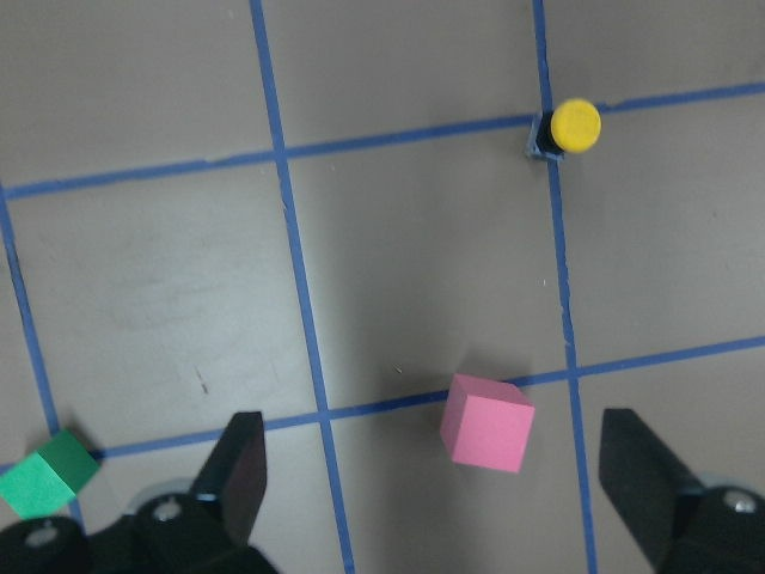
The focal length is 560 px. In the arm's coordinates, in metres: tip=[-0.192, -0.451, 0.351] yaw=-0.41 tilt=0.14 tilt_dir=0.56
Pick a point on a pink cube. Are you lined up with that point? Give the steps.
Pink cube: at (490, 415)
Where the gripper would land: (384, 293)
Error right in the image ≈ 0.084 m
Error up in the image ≈ -0.098 m
Image right, in the arm's axes = (cos(yaw), sin(yaw)) = (cos(-0.41), sin(-0.41)) = (0.917, -0.399)
Image up, in the arm's axes = (-sin(yaw), cos(yaw)) = (0.399, 0.917)
Move = error right · image right + error up · image up = 0.084 · (0.917, -0.399) + (-0.098) · (0.399, 0.917) = (0.038, -0.123) m
Target = tip + move = (-0.192, -0.451) + (0.038, -0.123) = (-0.154, -0.574) m
Length of the move = √(0.038² + (-0.123)²) = 0.129 m
Lined up (within 0.02 m)? 0.129 ≥ 0.02, so no
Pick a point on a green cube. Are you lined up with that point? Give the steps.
Green cube: at (46, 481)
Where the gripper would land: (384, 293)
Error right in the image ≈ -0.277 m
Error up in the image ≈ -0.140 m
Image right, in the arm's axes = (cos(yaw), sin(yaw)) = (cos(-0.41), sin(-0.41)) = (0.917, -0.399)
Image up, in the arm's axes = (-sin(yaw), cos(yaw)) = (0.399, 0.917)
Move = error right · image right + error up · image up = -0.277 · (0.917, -0.399) + (-0.140) · (0.399, 0.917) = (-0.310, -0.018) m
Target = tip + move = (-0.192, -0.451) + (-0.310, -0.018) = (-0.502, -0.469) m
Length of the move = √((-0.310)² + (-0.018)²) = 0.311 m
Lined up (within 0.02 m)? 0.311 ≥ 0.02, so no
